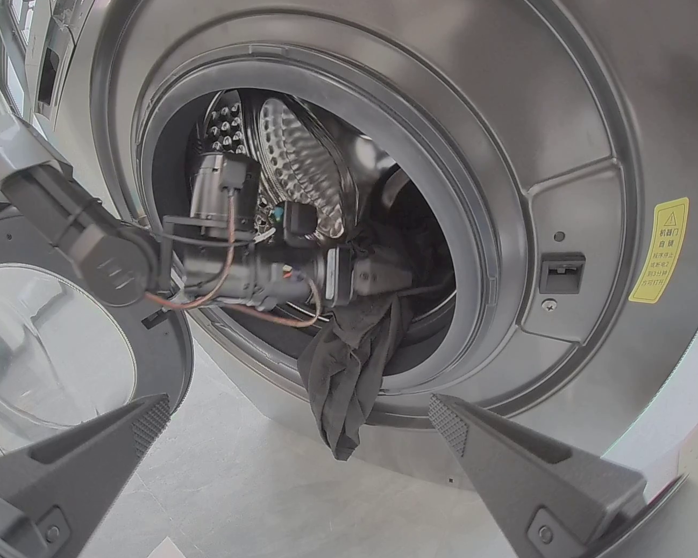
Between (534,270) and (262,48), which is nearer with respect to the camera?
(262,48)

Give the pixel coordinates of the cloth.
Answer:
(344, 372)

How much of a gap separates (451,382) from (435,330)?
0.048 m

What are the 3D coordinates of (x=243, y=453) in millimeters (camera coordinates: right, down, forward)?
(-224, 410, 558)

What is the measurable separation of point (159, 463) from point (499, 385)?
2.663ft

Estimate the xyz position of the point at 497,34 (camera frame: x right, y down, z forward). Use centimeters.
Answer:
(5.7, -8.2, 7.3)

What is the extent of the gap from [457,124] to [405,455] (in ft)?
1.367

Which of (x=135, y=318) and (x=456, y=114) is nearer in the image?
(x=456, y=114)

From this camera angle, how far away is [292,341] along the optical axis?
1.121ft

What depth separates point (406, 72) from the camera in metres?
0.096

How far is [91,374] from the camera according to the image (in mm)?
249

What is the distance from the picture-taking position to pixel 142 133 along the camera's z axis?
16.6 centimetres

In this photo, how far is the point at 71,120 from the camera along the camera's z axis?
0.179 m

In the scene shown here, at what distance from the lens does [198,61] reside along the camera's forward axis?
0.114 m

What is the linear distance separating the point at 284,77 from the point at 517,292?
6.39 inches

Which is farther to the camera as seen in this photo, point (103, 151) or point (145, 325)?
point (145, 325)

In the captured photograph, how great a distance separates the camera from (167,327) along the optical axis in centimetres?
31.4

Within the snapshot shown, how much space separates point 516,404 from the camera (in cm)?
20.1
